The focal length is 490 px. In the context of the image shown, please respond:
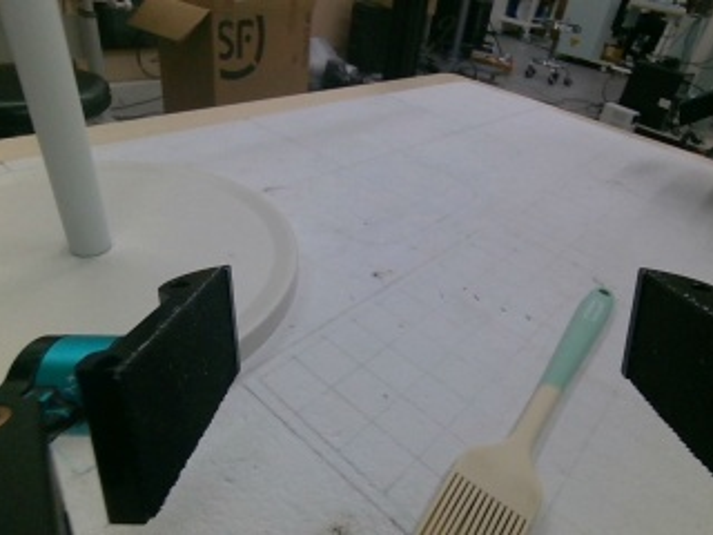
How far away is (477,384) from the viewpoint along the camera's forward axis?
22.1 centimetres

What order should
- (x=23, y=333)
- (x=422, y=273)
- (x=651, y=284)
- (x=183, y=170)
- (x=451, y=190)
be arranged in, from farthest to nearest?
(x=451, y=190)
(x=183, y=170)
(x=422, y=273)
(x=23, y=333)
(x=651, y=284)

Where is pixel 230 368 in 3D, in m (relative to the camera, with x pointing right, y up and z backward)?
(-0.025, -0.020, -0.099)

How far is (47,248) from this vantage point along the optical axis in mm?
248

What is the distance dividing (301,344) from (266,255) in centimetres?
6.2

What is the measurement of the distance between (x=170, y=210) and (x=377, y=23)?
3.360 metres

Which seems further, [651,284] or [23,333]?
[23,333]

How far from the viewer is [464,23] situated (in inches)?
147.70

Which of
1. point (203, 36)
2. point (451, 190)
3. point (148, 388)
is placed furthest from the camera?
point (203, 36)

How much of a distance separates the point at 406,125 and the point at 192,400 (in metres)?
0.473

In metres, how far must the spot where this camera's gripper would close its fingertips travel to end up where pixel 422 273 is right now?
0.179

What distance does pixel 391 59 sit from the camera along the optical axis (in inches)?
61.17

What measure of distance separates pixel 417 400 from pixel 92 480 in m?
0.123

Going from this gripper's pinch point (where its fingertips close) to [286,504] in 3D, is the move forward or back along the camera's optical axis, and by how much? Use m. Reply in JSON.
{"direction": "forward", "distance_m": 0.052}

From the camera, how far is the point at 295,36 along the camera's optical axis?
1.947 m

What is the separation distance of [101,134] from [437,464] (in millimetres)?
370

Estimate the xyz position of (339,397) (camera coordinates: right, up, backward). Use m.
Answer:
(-0.007, -0.055, -0.205)

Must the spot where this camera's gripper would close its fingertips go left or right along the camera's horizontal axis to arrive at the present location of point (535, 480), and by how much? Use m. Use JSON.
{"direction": "right", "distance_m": 0.053}

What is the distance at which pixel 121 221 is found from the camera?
0.906 feet

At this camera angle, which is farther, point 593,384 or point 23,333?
point 593,384

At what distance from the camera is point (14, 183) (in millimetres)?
296

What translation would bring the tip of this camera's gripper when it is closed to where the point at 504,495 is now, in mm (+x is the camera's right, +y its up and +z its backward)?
(38, -76, -61)

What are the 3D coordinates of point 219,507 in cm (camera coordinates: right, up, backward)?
(-4.5, -8.0, -16.3)

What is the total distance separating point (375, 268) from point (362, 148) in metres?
0.192

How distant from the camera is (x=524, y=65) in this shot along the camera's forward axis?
4.406 meters

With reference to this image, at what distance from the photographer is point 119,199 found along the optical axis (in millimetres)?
294

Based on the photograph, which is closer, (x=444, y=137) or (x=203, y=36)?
(x=444, y=137)
